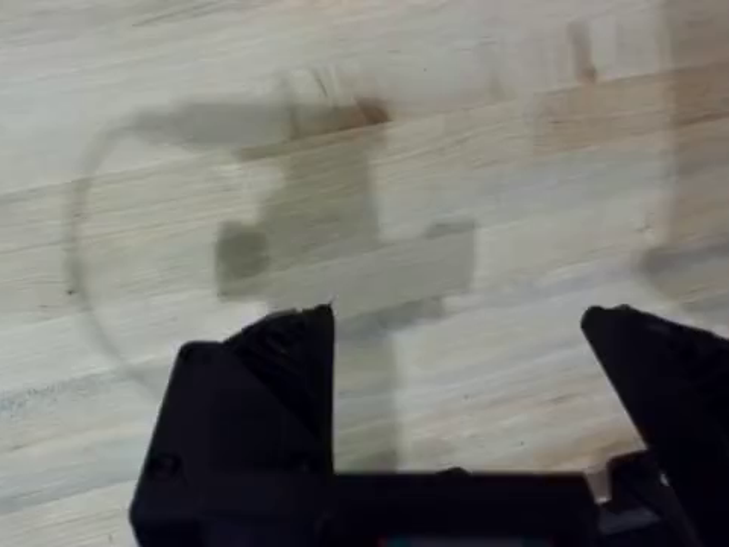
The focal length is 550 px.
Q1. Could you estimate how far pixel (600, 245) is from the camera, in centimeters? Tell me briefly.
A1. 46.0 cm, roughly.

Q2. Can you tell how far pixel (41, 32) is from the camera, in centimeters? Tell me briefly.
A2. The camera is 35.6 cm from pixel (41, 32).

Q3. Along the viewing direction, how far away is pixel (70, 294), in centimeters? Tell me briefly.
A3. Around 38.8 cm.

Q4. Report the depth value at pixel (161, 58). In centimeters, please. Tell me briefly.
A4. Approximately 37.3 cm.

